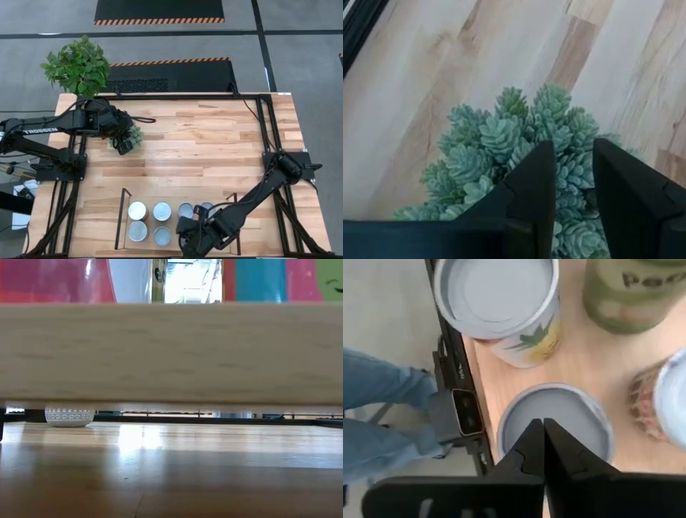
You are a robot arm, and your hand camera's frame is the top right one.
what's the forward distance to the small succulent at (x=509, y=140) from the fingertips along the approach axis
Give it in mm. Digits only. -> 62
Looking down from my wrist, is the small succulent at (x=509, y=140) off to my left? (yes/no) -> Yes
